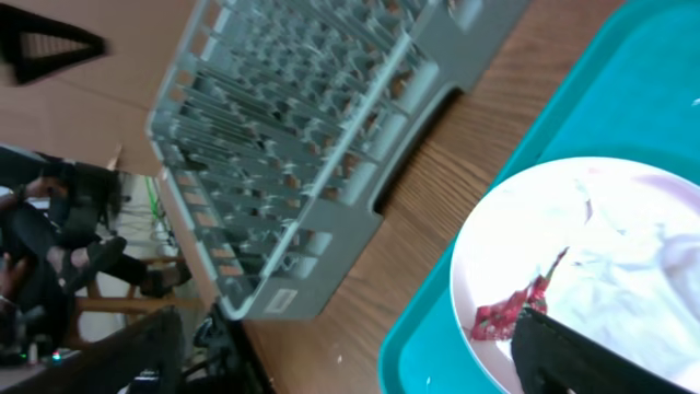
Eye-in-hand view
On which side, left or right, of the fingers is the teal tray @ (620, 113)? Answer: right
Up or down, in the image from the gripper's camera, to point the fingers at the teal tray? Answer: up
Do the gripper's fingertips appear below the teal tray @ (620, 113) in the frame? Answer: yes
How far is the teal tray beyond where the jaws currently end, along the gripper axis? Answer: 19.5 cm
